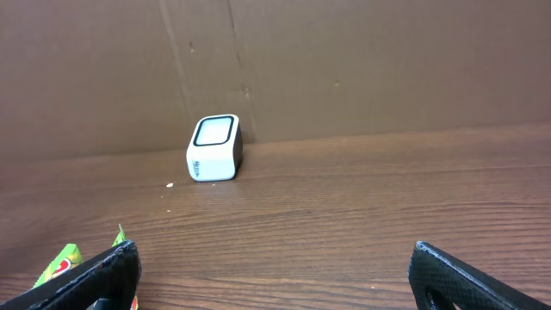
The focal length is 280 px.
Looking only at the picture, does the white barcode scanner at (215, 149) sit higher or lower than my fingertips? higher
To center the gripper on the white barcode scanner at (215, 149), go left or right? left
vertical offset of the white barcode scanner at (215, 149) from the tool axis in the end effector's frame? down 0.130 m
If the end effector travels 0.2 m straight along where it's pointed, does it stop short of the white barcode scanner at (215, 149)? yes
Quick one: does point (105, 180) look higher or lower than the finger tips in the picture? higher
